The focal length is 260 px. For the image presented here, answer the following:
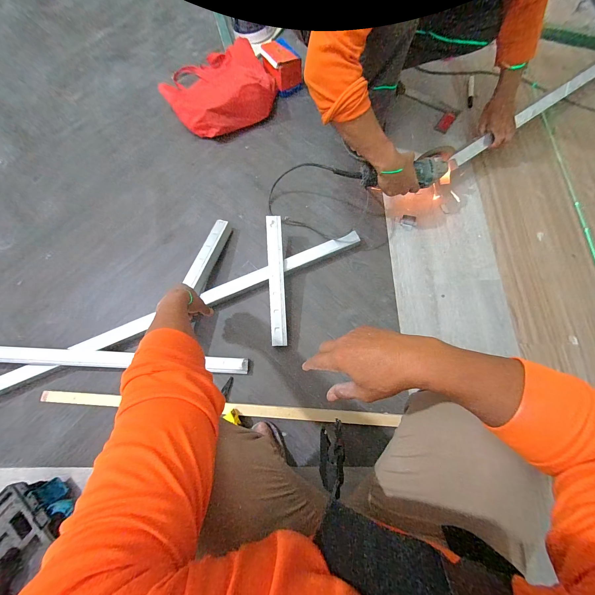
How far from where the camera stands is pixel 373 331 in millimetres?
333

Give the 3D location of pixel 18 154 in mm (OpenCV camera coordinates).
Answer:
(-965, -493, 906)

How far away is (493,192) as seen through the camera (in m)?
0.825

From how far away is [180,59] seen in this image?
1032 millimetres

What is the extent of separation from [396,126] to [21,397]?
1372 millimetres

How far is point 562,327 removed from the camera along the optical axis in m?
0.699

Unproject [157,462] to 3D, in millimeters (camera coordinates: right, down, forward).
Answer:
(-122, 144, 228)

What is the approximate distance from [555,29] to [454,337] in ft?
4.685

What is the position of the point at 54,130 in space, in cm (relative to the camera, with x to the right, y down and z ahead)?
(-85.3, -58.5, 91.9)

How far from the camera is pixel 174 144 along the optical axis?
36.00 inches

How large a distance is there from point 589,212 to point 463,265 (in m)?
0.444

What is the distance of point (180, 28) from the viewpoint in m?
1.056

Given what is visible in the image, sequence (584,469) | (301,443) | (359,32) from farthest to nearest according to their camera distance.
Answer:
(301,443) > (359,32) > (584,469)

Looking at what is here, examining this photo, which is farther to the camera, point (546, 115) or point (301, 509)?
point (546, 115)

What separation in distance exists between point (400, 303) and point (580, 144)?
82.7 centimetres

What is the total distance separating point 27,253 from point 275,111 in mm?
932

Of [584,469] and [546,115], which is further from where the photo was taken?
[546,115]

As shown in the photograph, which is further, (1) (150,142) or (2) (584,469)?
(1) (150,142)

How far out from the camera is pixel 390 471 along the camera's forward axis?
1.267 feet

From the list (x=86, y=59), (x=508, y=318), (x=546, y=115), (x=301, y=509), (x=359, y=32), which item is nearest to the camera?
(x=301, y=509)

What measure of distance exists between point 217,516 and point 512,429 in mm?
312

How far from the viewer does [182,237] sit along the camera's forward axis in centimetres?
83.7

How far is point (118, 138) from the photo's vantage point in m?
0.909
